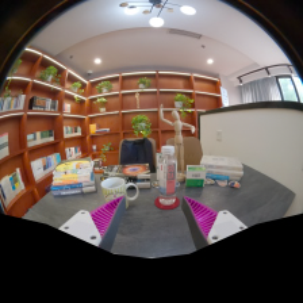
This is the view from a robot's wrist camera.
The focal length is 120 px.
closest between the spot at <61, 93> and the grey table located at <152, 223> - The grey table located at <152, 223>
straight-line distance the grey table located at <152, 223> to the spot at <164, 81> - 106.2in
how much farther the spot at <80, 203> is than the spot at <143, 243> - 5.4in
the spot at <233, 160> z-depth - 20.8in
farthest of the spot at <164, 81> and the spot at <157, 225> - The spot at <164, 81>
the spot at <175, 70> z-depth - 86.2in
